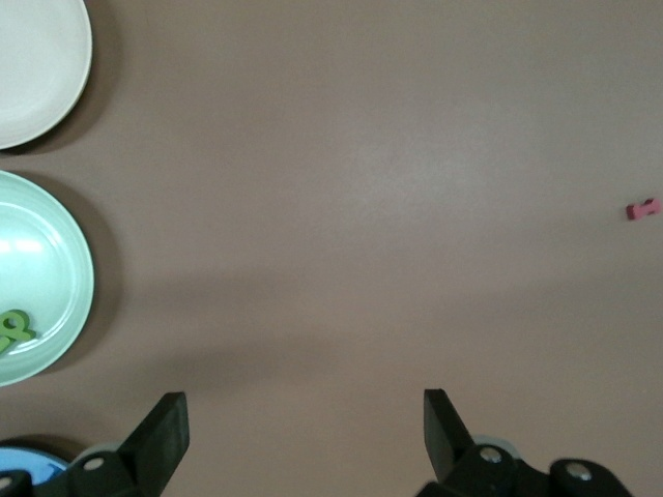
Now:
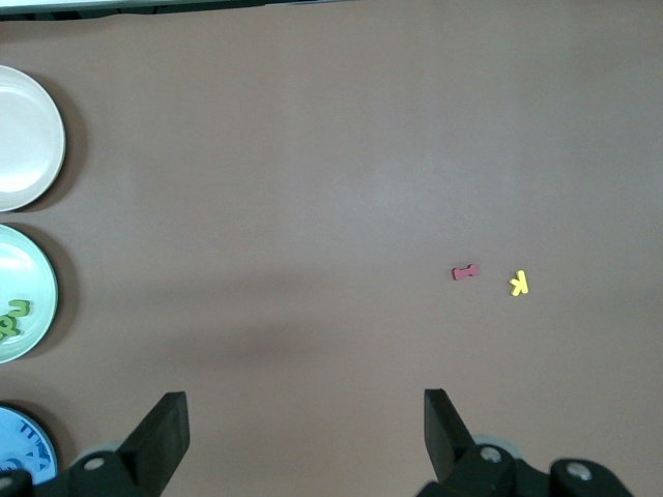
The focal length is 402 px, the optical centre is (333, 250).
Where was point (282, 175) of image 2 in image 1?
[409, 88]
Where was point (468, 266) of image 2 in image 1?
[648, 202]
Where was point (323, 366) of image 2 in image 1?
[474, 345]
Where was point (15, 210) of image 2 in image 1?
[15, 150]
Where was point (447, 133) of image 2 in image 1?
[617, 27]
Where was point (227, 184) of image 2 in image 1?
[334, 103]
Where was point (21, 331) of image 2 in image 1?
[37, 334]
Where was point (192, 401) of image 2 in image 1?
[299, 411]
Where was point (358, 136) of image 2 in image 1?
[507, 33]
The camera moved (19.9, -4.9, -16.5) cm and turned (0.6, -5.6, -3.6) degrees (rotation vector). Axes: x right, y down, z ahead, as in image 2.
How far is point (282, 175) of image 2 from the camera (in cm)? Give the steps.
Match in image 1: (409, 88)
Lens distortion: small
Corrected for the turn = (409, 88) rotated by (-0.6, 5.6, 3.6) degrees = (460, 95)
Disparity in x = 460 − 282 = 178 px
Pixels from centre = 460 − 333 = 127 px
Depth = (focal length × move right − pixels from centre × move ahead) / disparity = (402 × 19.9 − 127 × (-16.5)) / 178 = (7999.8 − (-2095.5)) / 178 = 10095.3 / 178 = 56.7 cm
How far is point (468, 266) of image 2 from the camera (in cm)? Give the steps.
Match in image 1: (648, 202)
Lens distortion: small
Corrected for the turn = (648, 202) rotated by (-0.6, 5.6, 3.6) degrees = (719, 225)
Disparity in x = 719 − 468 = 251 px
Pixels from centre = 719 − 333 = 386 px
Depth = (focal length × move right − pixels from centre × move ahead) / disparity = (402 × 19.9 − 386 × (-16.5)) / 251 = (7999.8 − (-6369)) / 251 = 14368.8 / 251 = 57.2 cm
